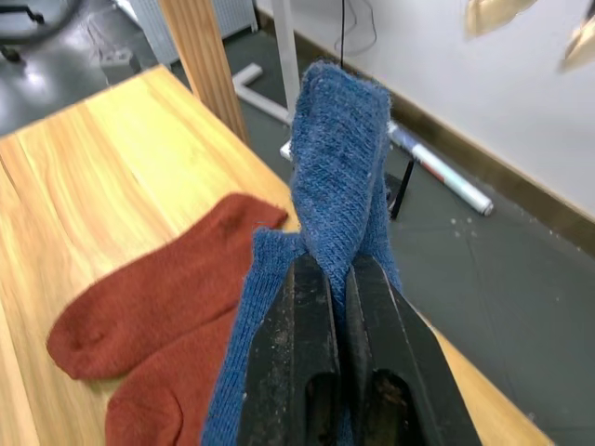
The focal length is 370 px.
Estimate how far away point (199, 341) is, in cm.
24.6
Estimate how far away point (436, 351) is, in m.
0.06
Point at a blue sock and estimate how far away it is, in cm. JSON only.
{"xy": [341, 111], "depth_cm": 9.6}
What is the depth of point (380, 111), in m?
0.10
